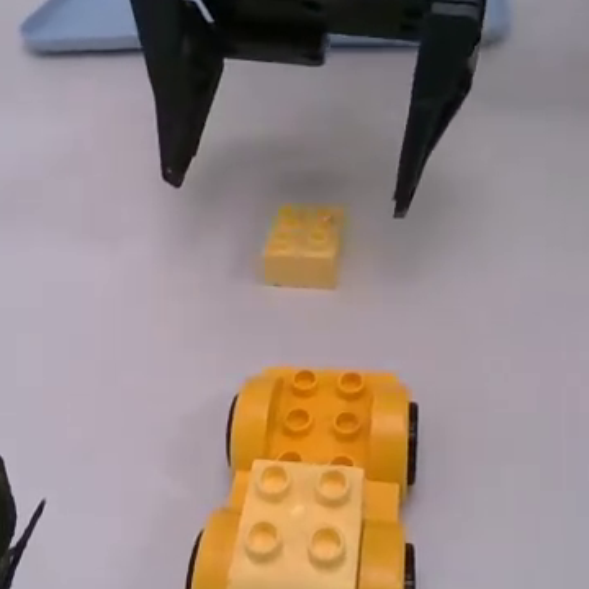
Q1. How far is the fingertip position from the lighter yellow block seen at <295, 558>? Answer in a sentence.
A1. Measured from the fingertips, the lighter yellow block seen at <295, 558> is 76 millimetres away.

